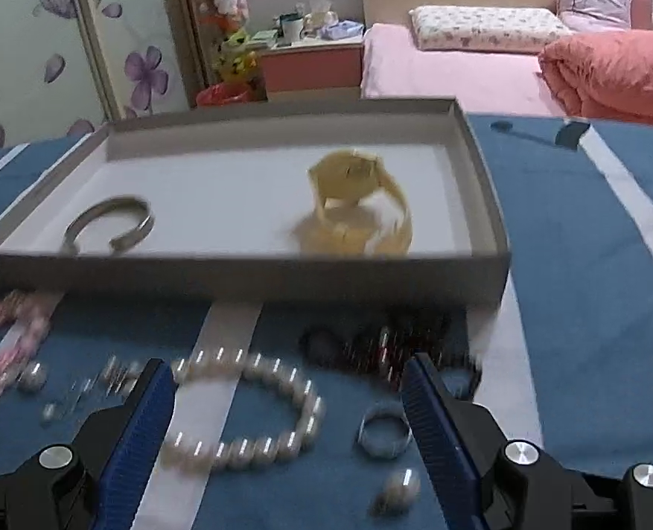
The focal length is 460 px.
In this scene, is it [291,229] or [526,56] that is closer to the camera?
[291,229]

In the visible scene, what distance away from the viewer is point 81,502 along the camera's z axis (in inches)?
2.48

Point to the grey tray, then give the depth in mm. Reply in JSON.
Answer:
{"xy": [245, 272], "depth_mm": 219}

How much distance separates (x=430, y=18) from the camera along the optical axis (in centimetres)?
165.1

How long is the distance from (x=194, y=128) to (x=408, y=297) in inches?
10.71

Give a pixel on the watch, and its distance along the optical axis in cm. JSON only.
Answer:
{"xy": [357, 205], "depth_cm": 30.0}

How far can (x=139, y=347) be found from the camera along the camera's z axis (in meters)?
0.220

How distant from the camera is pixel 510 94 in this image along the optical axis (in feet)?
4.034

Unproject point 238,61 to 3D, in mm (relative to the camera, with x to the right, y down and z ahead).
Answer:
(-398, -947, 1966)

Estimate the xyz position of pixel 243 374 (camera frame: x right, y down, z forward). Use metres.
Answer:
(-0.037, 0.050, 0.204)

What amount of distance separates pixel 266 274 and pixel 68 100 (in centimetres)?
144.3

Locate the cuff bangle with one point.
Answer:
[109, 225]

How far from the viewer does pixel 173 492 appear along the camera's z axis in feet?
0.523

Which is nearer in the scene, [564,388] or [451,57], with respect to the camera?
[564,388]

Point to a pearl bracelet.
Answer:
(245,409)

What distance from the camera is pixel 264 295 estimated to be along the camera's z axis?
231mm

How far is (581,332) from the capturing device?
20.1 cm

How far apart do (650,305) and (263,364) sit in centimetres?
20.7

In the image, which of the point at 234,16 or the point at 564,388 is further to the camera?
the point at 234,16

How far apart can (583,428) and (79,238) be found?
0.328 meters

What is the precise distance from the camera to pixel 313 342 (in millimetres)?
215
